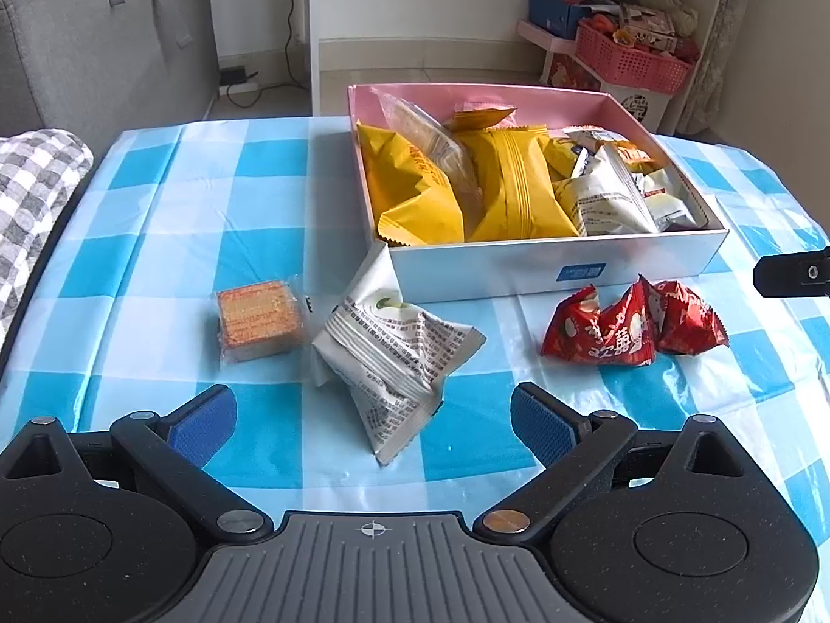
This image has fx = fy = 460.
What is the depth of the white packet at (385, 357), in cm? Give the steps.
Actual span ~ 6.6 cm
Edge pixels: (332, 309), (440, 407)
Span in pixels = sqrt((440 - 332)**2 + (407 - 309)**2) = 146 px
Depth = focal length * actual span / span in pixels = 460 * 6.6 / 146 = 20.8 cm
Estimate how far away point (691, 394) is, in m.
0.215
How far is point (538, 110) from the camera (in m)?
0.379
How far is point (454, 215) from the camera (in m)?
0.249
